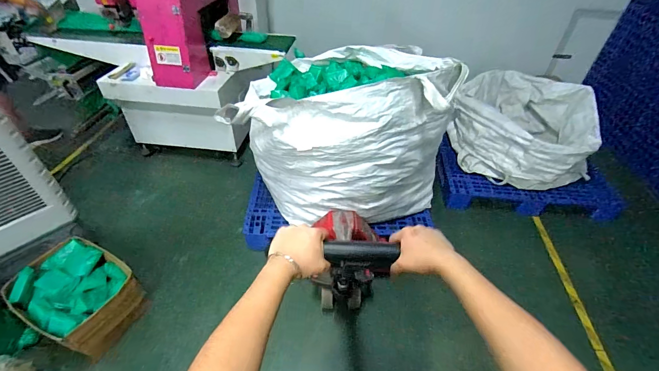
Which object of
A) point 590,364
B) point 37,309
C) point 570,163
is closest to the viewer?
point 37,309

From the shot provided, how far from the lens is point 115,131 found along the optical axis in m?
2.368

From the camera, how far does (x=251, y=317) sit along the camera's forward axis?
38.2 cm

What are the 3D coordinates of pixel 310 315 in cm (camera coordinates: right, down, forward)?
(-9.4, 65.2, 158.3)

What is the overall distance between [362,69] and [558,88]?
5.196 feet

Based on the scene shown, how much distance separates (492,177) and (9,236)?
8.409ft

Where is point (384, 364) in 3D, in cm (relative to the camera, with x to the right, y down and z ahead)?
(24.4, 79.7, 140.2)

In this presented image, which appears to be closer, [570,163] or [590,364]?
[590,364]

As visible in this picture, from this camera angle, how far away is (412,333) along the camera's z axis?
141.3cm

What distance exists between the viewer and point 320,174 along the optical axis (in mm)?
1505

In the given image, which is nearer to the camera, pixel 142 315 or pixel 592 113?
pixel 142 315

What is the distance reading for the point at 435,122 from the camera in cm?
156.8

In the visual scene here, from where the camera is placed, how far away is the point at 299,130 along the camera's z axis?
1406 mm

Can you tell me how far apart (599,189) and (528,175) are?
2.084 ft

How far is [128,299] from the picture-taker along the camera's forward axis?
4.789 ft

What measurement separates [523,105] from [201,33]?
7.876 ft

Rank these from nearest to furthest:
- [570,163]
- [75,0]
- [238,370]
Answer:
1. [238,370]
2. [570,163]
3. [75,0]

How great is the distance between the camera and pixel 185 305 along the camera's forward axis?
1.754m

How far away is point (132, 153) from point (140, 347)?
1424mm

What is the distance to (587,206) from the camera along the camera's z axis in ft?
6.425

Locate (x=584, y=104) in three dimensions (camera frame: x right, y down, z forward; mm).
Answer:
(1799, -574, 2226)

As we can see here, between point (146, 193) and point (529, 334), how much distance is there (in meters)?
2.486

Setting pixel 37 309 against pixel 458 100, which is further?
pixel 458 100
